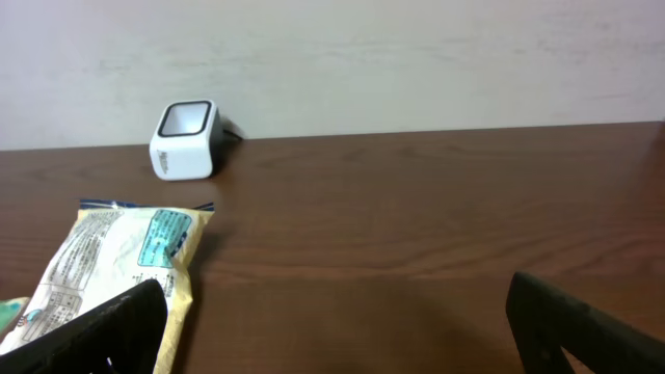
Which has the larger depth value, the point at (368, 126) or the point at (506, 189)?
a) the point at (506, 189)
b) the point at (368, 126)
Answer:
b)
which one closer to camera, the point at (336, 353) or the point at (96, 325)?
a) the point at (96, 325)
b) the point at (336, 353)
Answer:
a)
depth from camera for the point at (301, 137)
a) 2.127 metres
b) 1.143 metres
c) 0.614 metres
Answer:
c)
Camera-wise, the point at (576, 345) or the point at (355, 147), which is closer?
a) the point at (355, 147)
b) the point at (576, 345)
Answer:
b)
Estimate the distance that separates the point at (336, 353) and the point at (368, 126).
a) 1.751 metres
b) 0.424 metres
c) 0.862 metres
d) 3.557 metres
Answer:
b)
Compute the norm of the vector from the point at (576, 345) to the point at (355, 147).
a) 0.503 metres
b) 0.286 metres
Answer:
a)
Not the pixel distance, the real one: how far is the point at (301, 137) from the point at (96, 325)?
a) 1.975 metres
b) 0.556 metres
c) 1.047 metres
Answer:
b)
